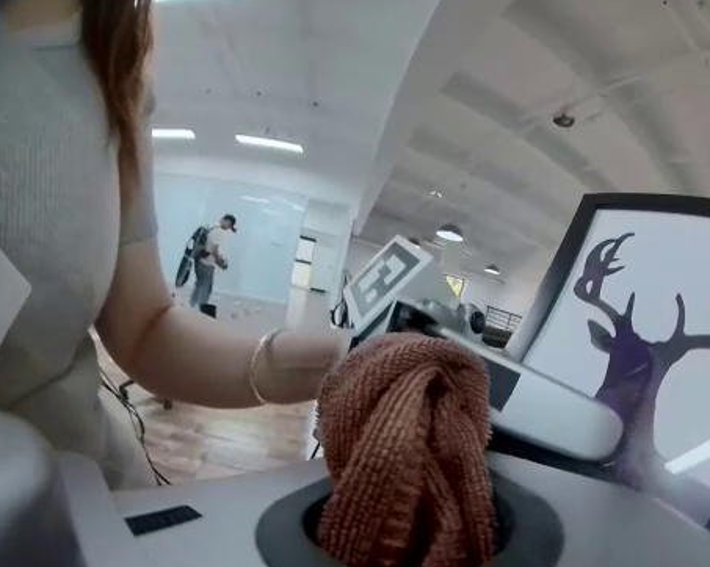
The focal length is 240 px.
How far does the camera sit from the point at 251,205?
About 592.9 cm.
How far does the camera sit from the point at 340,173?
About 580.3 cm.
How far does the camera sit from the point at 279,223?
About 595.4 cm.
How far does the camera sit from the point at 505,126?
About 297.6 cm.
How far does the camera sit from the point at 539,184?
About 381.9 cm.
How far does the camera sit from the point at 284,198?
About 593.6 cm.
